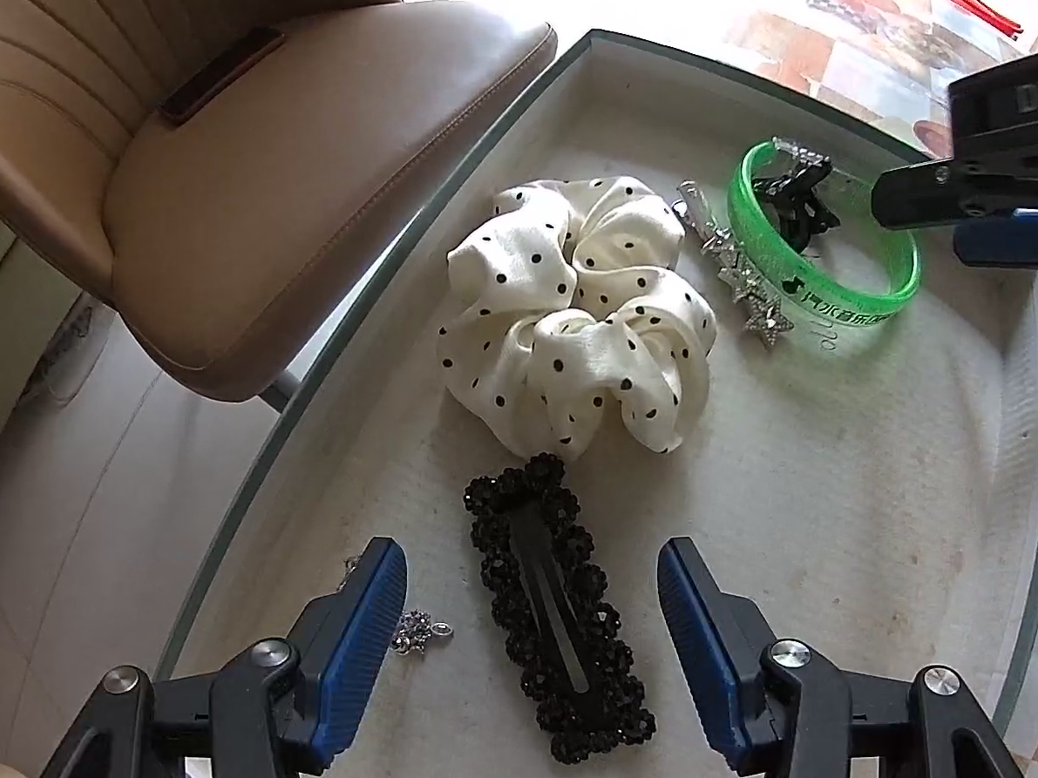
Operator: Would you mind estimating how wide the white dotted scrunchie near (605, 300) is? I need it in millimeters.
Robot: 72mm
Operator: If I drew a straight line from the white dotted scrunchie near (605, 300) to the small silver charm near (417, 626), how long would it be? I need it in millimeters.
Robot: 102mm
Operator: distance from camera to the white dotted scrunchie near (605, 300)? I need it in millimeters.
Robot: 141mm
